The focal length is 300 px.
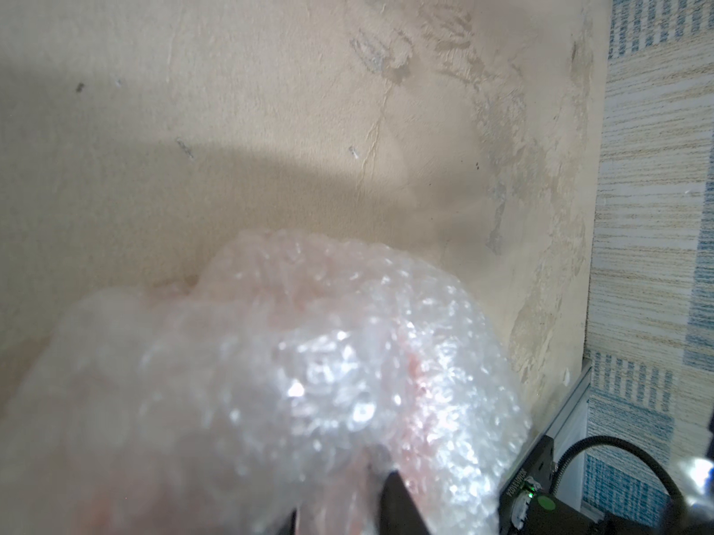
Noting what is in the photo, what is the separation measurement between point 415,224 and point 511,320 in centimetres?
18.9

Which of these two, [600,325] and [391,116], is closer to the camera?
[391,116]

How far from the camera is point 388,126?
0.518 feet

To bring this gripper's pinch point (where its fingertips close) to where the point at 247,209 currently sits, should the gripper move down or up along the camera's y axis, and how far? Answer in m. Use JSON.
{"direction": "up", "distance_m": 0.069}

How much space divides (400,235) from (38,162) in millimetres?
150

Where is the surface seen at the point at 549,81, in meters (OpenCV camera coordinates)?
(0.178, -0.163, 0.286)

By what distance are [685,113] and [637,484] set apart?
0.557m

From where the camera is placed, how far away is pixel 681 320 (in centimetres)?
46.2

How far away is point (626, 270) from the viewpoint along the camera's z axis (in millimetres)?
494

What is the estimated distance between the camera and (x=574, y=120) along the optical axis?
0.345 meters

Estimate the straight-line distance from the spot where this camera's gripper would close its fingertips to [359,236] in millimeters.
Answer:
86

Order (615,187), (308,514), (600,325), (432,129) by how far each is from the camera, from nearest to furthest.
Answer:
(308,514)
(432,129)
(615,187)
(600,325)

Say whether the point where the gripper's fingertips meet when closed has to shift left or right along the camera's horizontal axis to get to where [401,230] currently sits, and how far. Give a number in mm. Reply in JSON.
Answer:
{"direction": "right", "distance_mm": 31}

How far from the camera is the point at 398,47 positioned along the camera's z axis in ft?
0.507

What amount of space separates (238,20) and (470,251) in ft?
0.654

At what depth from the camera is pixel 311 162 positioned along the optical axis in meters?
0.130

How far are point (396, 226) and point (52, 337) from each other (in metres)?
0.149

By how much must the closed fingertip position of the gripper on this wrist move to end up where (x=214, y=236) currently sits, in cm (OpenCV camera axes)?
(-4.6, -5.9, 1.0)

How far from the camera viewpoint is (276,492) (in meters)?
0.069

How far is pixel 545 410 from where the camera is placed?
431 millimetres

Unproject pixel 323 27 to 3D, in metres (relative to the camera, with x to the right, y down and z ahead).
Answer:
(-0.014, -0.095, 0.124)

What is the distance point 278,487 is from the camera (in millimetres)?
71

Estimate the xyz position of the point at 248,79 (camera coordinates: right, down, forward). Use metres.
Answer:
(-0.040, -0.065, 0.107)

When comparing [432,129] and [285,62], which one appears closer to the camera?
[285,62]

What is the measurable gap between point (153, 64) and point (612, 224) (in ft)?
2.015

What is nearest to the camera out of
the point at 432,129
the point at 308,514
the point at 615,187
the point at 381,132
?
the point at 308,514
